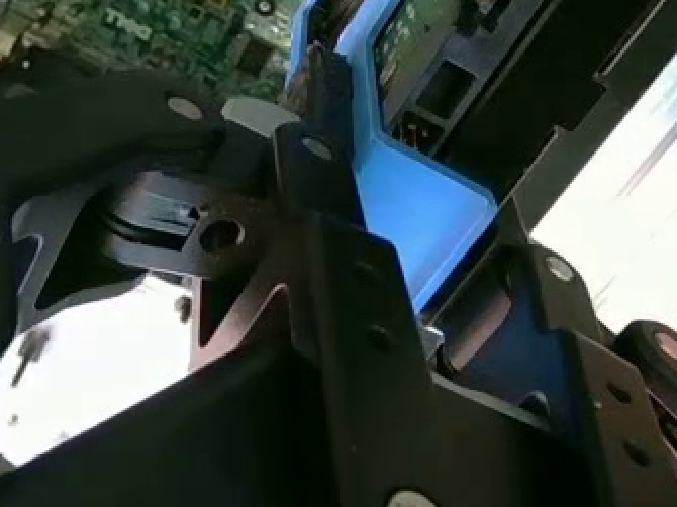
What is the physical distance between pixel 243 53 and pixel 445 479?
39.3cm

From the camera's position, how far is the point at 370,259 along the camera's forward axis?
0.093 meters

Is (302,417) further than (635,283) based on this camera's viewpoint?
No

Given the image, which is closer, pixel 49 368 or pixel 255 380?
pixel 255 380

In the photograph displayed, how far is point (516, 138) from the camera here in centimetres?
13.7

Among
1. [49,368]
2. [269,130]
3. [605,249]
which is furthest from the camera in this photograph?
[49,368]

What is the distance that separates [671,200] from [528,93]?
0.418 meters

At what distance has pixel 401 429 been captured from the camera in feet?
0.243

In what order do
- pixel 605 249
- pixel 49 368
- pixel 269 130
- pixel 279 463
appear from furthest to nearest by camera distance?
pixel 49 368
pixel 605 249
pixel 269 130
pixel 279 463

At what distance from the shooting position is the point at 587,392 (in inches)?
3.71

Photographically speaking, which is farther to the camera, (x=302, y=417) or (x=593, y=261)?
(x=593, y=261)

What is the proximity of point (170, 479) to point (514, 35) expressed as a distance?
0.301ft

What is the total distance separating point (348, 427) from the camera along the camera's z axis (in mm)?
71

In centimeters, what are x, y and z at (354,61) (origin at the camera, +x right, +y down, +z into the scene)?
(0.3, -3.8, 15.7)

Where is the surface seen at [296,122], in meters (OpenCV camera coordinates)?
(-0.006, -0.020, 0.120)

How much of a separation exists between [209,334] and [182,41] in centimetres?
35.9

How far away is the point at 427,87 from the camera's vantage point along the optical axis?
13.3 cm

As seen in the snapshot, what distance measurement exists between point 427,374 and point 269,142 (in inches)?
1.90

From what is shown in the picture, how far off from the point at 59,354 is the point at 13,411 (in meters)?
0.077

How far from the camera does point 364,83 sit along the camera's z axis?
0.146m

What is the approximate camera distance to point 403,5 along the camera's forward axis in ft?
0.500

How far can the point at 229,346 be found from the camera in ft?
0.329

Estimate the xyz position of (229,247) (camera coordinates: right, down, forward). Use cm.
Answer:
(-1.5, -0.1, 11.1)
